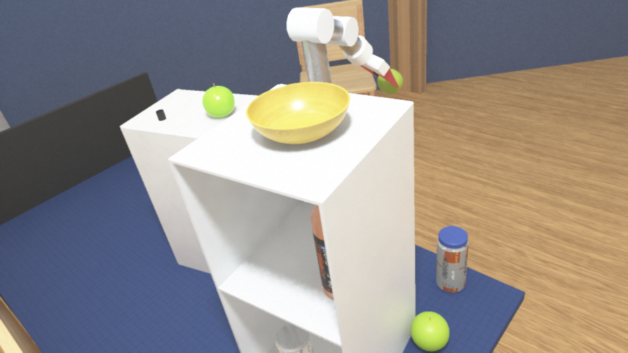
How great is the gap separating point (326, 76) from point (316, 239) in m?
0.415

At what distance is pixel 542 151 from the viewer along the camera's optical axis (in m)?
2.590

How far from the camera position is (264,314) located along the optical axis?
91.6cm

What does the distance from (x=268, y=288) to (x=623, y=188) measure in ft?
7.234

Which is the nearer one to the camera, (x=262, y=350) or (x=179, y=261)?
(x=262, y=350)

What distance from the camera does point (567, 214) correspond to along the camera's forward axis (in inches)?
84.16

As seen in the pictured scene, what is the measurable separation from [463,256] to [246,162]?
0.589 meters

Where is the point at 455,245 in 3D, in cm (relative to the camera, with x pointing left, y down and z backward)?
(-29.9, 14.6, -94.6)

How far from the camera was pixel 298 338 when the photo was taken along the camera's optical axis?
2.738 feet

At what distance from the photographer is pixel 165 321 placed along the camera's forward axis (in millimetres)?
1072

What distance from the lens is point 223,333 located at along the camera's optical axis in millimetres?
1021

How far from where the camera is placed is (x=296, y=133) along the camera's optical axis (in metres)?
0.565

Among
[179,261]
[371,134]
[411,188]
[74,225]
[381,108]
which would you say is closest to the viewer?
[371,134]

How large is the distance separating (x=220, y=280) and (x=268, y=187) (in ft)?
1.008

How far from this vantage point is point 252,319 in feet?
2.897

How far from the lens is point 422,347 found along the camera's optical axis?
89.3 cm

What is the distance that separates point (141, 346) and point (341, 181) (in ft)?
2.481

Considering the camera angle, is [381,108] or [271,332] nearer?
[381,108]

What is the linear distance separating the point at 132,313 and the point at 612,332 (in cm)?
162.3

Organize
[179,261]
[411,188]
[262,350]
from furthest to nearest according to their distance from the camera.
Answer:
[179,261]
[262,350]
[411,188]

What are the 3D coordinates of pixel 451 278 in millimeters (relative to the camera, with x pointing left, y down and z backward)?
(-308, 228, -999)

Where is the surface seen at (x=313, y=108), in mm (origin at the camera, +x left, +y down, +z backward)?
(1, -103, -674)

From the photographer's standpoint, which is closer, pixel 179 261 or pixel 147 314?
pixel 147 314
